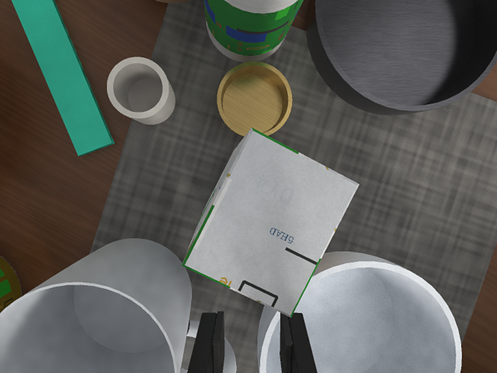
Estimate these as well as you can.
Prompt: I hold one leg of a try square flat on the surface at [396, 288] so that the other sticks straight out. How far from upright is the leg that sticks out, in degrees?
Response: 74

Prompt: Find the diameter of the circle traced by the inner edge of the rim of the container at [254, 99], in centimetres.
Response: 4.3

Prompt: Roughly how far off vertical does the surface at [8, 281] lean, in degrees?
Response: 0

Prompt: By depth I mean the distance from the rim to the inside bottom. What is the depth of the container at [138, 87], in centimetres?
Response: 3.1

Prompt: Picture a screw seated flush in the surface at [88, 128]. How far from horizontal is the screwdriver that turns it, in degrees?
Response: 90

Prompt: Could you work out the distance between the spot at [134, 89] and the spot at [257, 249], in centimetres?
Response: 16.8

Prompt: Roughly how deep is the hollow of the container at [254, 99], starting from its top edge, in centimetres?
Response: 1.5

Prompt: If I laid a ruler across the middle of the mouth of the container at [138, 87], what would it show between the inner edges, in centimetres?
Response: 2.8

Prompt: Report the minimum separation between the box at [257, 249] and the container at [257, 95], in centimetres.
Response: 0.9

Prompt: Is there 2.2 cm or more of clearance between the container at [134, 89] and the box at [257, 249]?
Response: Yes.

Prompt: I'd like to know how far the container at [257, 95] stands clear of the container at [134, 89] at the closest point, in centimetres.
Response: 2.8

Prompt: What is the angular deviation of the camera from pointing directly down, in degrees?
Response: 5

